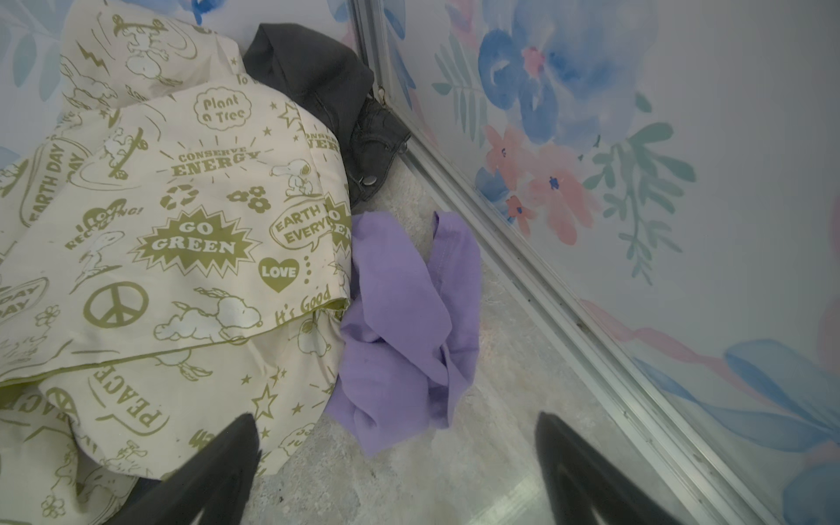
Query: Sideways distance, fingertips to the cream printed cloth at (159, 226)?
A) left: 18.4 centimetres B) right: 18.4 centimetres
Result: A
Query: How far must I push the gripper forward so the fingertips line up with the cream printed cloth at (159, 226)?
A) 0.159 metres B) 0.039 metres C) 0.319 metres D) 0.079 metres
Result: A
